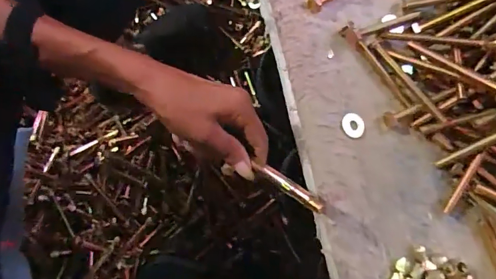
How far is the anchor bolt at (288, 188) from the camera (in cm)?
36.3
